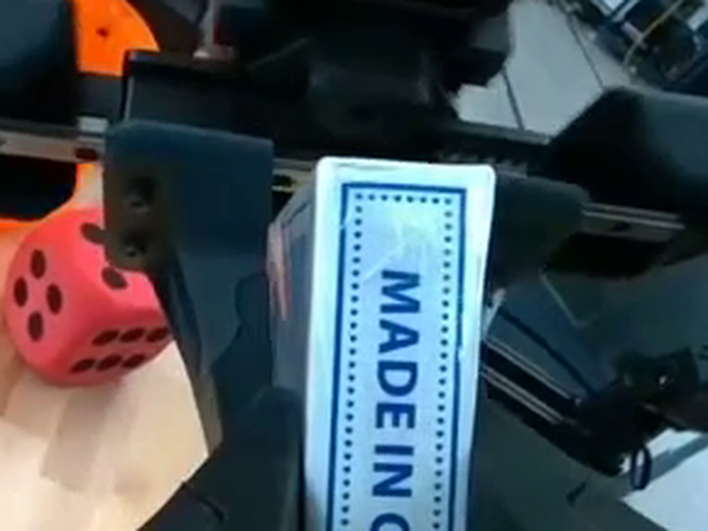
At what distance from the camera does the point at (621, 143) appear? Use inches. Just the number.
6.5
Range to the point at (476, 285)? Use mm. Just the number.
82
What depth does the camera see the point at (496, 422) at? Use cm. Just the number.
9.1
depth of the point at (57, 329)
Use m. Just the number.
0.431
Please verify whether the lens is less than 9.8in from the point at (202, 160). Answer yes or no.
yes
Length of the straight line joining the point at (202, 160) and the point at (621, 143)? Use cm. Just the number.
8.6
